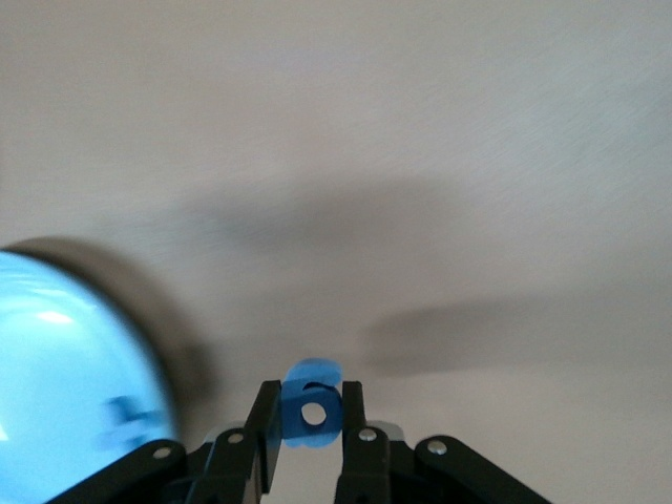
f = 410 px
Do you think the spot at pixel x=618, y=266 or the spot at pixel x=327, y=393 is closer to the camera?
Closer: the spot at pixel x=327, y=393
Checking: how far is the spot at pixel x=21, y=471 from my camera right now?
Approximately 25.2 centimeters.
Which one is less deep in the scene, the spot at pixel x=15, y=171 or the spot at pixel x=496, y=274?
It's the spot at pixel x=496, y=274.
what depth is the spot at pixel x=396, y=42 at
That's 17.3 centimeters.
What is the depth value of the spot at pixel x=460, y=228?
The camera is 18.2 centimeters from the spot at pixel x=460, y=228.
